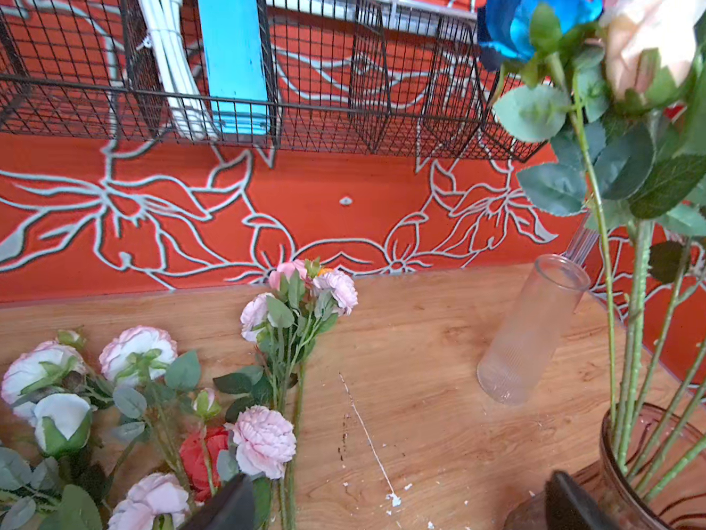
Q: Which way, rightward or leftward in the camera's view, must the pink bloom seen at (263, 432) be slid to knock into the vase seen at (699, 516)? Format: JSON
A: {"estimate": "rightward"}
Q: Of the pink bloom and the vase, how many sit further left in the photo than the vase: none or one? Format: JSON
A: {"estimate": "one"}
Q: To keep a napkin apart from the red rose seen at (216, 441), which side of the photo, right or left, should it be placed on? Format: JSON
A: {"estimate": "right"}
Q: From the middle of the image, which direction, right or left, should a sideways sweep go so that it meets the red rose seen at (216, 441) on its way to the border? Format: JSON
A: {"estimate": "left"}
